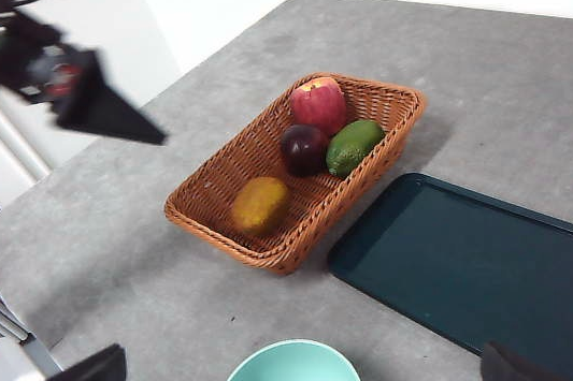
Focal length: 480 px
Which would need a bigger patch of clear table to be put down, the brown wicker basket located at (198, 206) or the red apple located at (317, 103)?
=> the brown wicker basket
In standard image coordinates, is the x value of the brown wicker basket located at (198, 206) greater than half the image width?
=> no
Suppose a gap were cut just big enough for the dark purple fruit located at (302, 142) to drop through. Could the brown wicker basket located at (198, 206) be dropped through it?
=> no
